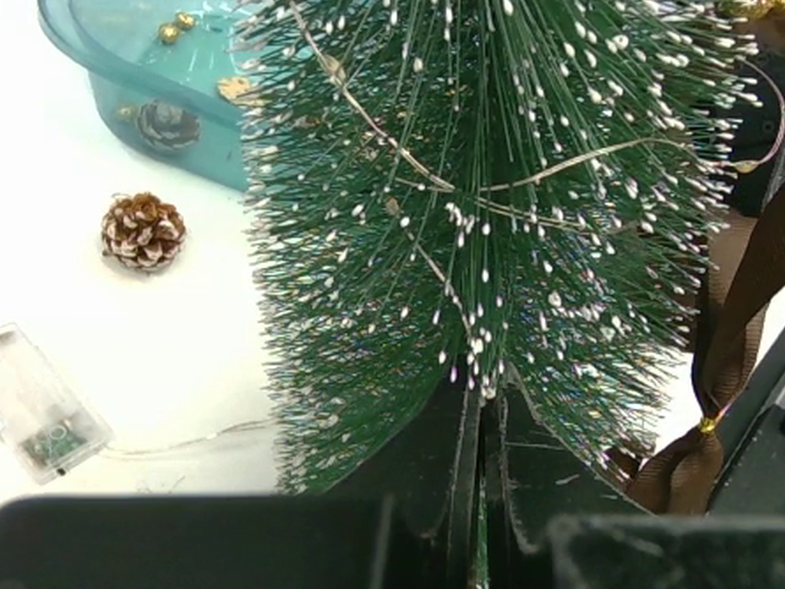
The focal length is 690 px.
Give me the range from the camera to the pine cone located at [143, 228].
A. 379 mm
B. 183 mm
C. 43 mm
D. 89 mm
A
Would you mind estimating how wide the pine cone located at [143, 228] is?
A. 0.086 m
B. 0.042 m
B
